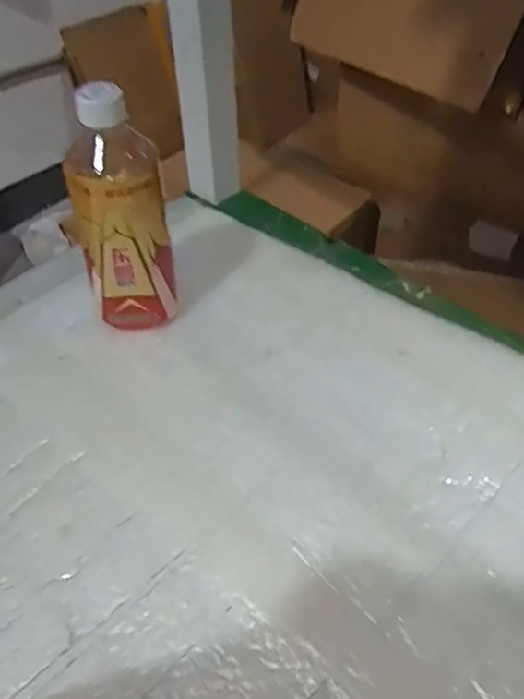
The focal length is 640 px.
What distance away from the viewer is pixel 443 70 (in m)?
1.229

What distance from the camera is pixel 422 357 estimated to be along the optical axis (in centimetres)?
50.1

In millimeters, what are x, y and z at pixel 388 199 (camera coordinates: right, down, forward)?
(323, -380, 1639)

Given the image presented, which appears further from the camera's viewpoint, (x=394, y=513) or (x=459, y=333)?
(x=459, y=333)

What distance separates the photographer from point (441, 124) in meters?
1.406

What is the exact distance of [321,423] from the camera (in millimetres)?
456

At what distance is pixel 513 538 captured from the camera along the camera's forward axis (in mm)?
390

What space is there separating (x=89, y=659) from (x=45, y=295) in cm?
32.6

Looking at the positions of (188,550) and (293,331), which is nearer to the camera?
(188,550)

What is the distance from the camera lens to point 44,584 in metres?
0.374

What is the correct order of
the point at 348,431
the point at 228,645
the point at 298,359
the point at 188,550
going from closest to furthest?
1. the point at 228,645
2. the point at 188,550
3. the point at 348,431
4. the point at 298,359

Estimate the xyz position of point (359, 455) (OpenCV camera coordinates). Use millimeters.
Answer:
(66, 73, 437)

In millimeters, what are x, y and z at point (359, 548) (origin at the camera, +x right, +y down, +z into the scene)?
(60, 122, 391)

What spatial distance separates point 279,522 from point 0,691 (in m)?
0.179

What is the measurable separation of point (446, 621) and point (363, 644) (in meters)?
0.049

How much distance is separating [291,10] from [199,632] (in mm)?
1487

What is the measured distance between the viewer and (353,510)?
1.344 feet

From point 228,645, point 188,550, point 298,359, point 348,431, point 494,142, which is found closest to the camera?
point 228,645

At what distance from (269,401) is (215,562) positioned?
129 millimetres

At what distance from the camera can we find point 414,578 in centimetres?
37.6

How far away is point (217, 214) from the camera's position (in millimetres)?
651

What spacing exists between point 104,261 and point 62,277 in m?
0.128
